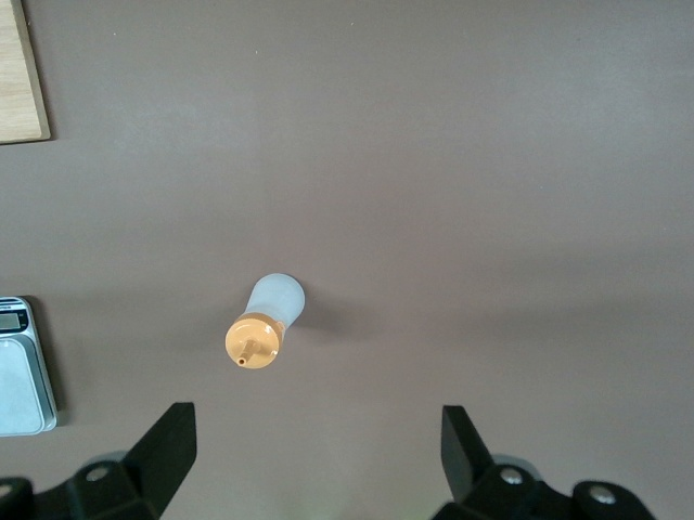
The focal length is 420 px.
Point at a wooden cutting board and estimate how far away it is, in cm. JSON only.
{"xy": [23, 113], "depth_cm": 51.2}
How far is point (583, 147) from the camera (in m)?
0.504
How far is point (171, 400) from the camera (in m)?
0.606
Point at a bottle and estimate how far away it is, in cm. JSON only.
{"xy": [275, 302], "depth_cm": 47.1}
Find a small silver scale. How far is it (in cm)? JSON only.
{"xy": [27, 405], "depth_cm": 57.8}
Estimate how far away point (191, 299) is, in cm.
57.1
